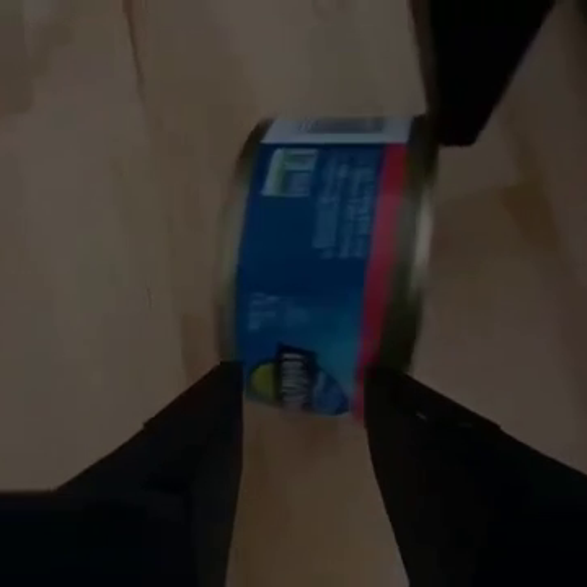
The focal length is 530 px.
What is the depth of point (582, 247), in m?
0.181
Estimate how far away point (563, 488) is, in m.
0.060
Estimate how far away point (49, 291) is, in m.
0.199
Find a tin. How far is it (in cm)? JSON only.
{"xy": [330, 211], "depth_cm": 10.6}
